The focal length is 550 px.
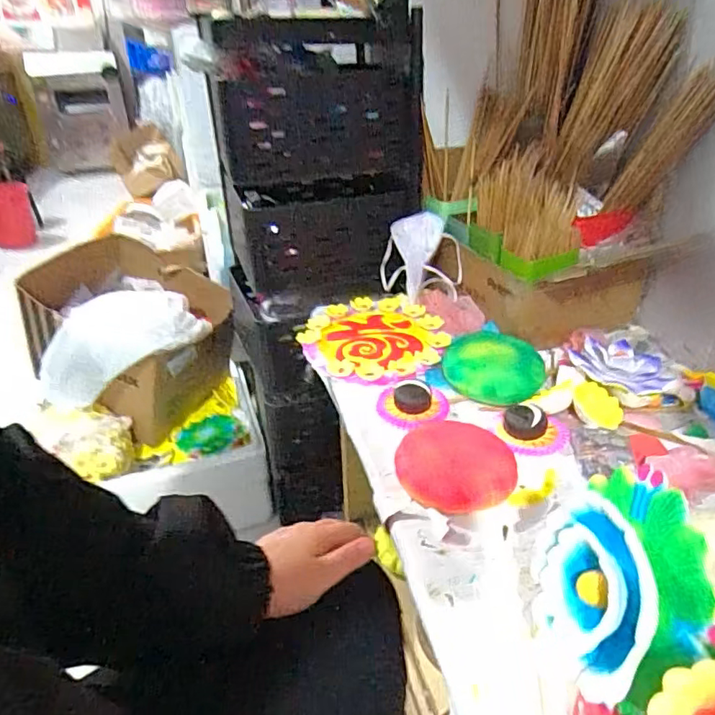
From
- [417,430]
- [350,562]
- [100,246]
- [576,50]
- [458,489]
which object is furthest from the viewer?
[100,246]

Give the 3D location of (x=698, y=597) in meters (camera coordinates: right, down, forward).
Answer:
(0.157, 0.110, 0.251)

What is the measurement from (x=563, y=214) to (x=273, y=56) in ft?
1.324

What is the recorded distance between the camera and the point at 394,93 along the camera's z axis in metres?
0.761

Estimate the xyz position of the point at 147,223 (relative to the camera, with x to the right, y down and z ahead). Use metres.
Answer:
(-0.715, -0.458, 1.877)

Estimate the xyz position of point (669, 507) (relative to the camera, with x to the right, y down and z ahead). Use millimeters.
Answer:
(161, 77, 279)

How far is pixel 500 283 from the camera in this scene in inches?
27.55

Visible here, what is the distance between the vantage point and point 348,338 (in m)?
0.745

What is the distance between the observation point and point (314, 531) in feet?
1.509

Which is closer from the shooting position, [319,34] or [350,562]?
[350,562]

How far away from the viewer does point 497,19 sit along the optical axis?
82.4 cm

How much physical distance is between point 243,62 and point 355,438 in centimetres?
49.8

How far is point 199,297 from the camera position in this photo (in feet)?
4.071

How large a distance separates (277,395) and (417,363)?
1.111 feet

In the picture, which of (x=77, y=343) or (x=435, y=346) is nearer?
(x=435, y=346)

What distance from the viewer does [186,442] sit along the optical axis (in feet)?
3.668

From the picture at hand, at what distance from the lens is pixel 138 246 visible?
1.204 m

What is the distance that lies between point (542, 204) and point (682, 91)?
0.648ft

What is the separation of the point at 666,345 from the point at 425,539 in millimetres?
467

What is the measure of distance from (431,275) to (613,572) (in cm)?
56.4

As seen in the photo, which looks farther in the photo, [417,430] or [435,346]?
[435,346]

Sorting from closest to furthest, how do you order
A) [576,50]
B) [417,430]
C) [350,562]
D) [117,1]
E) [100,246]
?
[350,562]
[417,430]
[576,50]
[117,1]
[100,246]

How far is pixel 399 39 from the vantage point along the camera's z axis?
2.299ft
